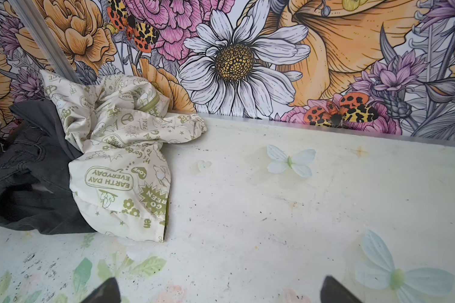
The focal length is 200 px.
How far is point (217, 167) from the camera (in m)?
0.450
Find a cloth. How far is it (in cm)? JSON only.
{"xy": [113, 125], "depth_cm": 46.5}
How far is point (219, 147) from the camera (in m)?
0.490
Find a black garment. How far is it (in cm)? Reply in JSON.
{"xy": [23, 207], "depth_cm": 40.6}
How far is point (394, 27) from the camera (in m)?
0.350
